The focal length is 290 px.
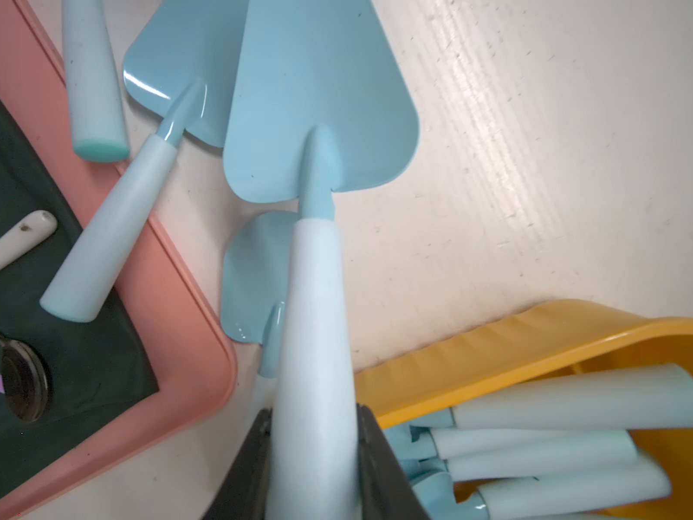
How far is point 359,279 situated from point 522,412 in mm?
106

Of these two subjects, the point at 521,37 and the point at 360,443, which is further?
the point at 521,37

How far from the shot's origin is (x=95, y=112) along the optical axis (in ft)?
0.454

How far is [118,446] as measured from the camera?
0.662 ft

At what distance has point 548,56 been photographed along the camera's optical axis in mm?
172

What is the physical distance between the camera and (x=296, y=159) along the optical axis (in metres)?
0.113

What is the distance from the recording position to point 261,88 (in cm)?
11.0

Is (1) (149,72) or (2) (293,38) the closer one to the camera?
(2) (293,38)

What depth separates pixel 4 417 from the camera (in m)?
0.188

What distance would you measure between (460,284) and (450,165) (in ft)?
0.224

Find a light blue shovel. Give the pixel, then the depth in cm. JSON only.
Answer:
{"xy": [320, 135], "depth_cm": 11.1}

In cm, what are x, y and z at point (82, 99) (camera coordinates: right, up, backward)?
(-14.0, 7.9, -13.7)

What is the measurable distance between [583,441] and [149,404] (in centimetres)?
27.3

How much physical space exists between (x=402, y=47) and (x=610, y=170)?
5.39 inches

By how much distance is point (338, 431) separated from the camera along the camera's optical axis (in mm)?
70

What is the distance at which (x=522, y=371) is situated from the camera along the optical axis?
13.0cm

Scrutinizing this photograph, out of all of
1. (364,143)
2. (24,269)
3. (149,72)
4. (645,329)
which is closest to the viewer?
(364,143)

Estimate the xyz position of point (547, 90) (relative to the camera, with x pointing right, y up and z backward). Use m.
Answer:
(0.111, 0.089, -0.175)
